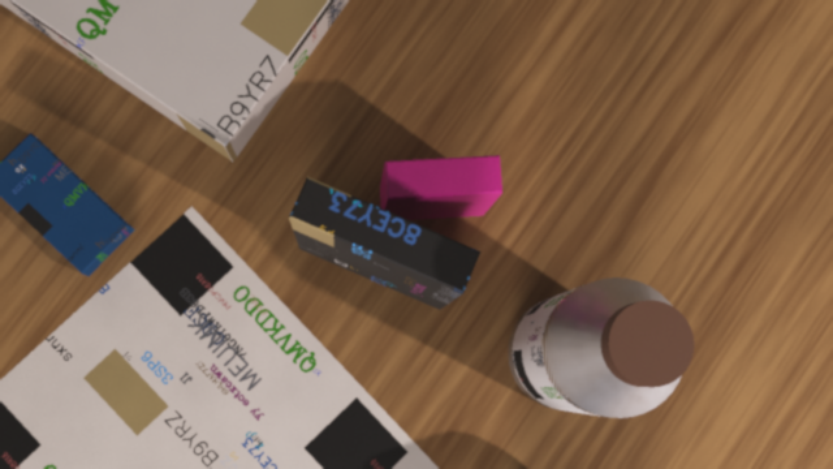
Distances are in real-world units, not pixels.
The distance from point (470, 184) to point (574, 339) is 9.4cm.
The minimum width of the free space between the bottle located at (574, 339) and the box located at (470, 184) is 5.0cm.
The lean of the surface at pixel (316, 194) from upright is 90 degrees.
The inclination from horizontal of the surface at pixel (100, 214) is 0 degrees.
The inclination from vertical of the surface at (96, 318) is 90 degrees.
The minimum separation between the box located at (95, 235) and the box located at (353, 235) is 7.9cm.
